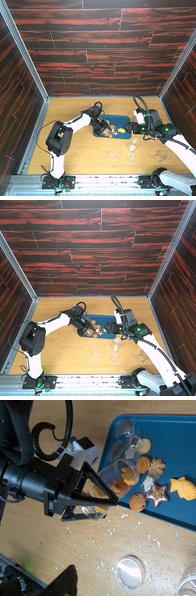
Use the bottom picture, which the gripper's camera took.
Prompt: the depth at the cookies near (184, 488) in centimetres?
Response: 25 cm

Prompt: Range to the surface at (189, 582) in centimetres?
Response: 24 cm

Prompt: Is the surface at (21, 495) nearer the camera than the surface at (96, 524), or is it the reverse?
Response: the surface at (21, 495)

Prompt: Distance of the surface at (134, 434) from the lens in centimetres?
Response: 35 cm

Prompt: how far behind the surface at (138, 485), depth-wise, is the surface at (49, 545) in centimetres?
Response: 17 cm

